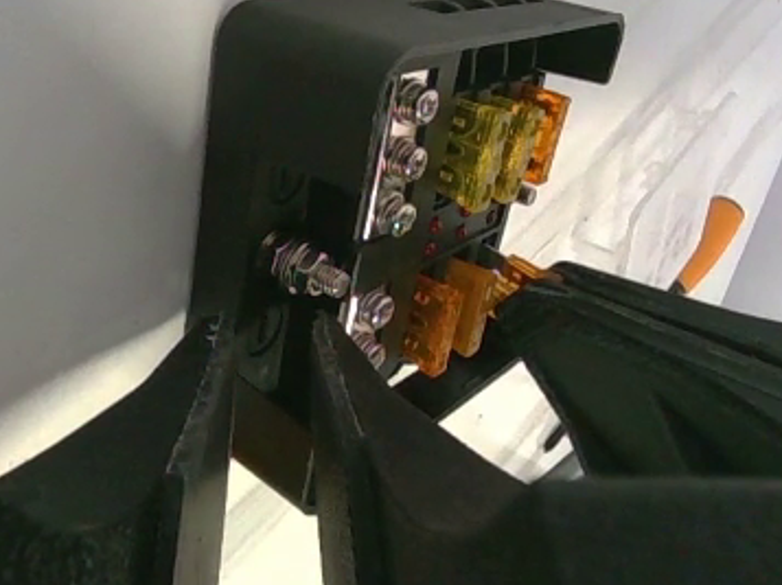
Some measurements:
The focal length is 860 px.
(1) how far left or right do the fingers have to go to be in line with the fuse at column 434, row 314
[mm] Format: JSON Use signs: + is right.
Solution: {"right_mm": 36}
